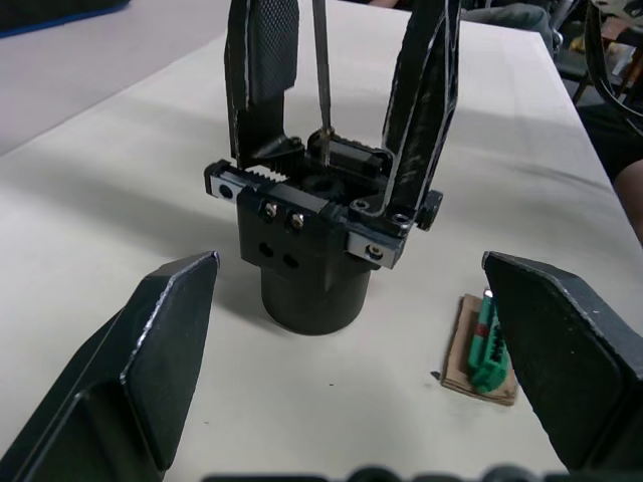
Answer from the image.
From where this photo was taken, how far away is the spot at pixel (x=260, y=226) (m)? Just the number.
=> 0.127
Check if the spot at pixel (x=418, y=56) is closer to camera than the spot at pixel (x=577, y=335).
=> no
The spot at pixel (x=476, y=293) or the spot at pixel (x=378, y=218): which one is farther away from the camera?
=> spot at pixel (x=476, y=293)
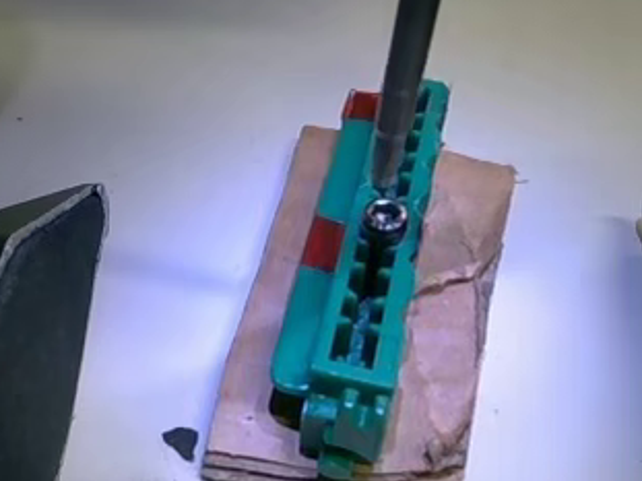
From where this photo was taken, how far away is the spot at pixel (x=141, y=440) (m)? Just the number.
=> 0.092
Check if the spot at pixel (x=188, y=79) is closer to camera than the spot at pixel (x=133, y=360).
=> no
The spot at pixel (x=42, y=180) or the spot at pixel (x=370, y=197): which one is farther away from the camera?
=> spot at pixel (x=42, y=180)
